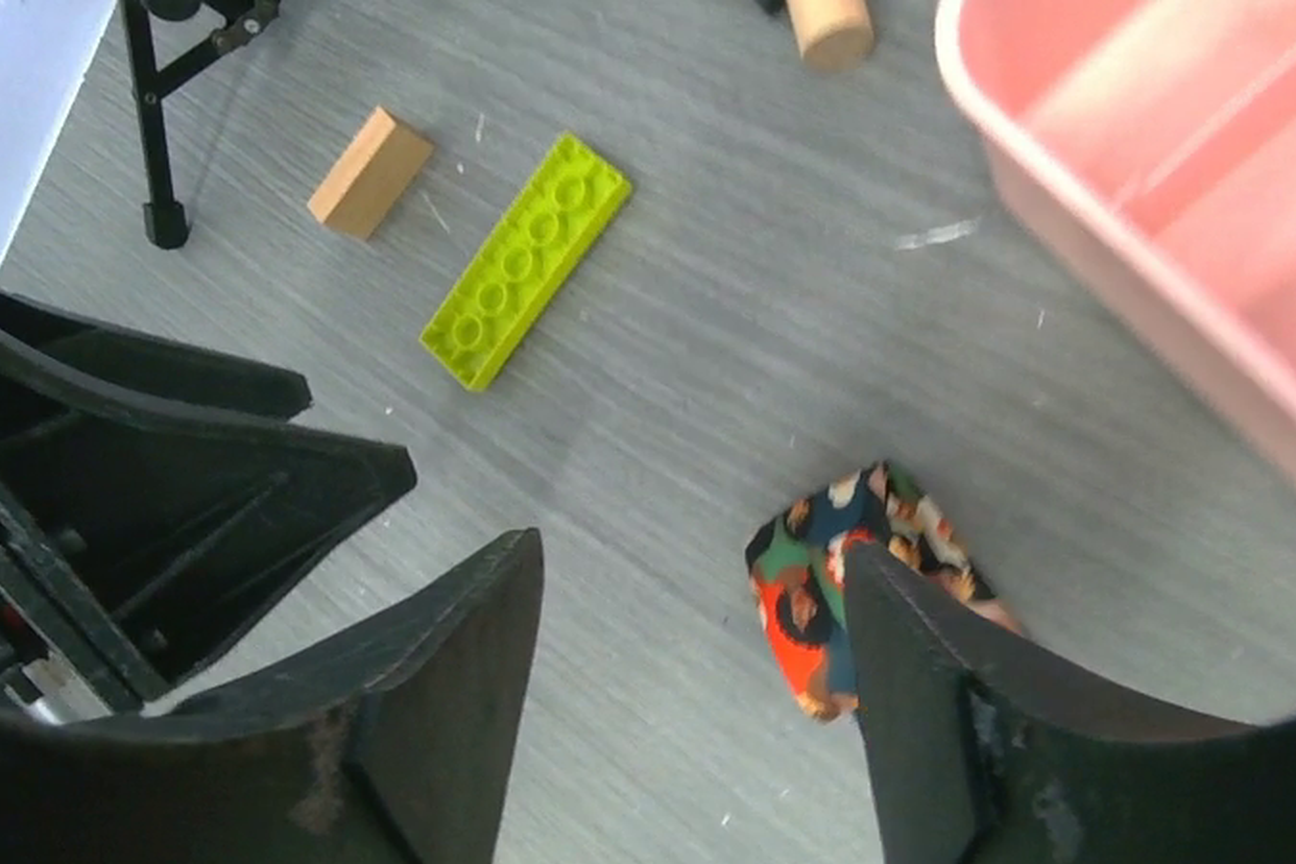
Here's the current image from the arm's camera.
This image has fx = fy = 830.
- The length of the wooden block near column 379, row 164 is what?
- 5.0cm
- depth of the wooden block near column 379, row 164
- 32.3cm
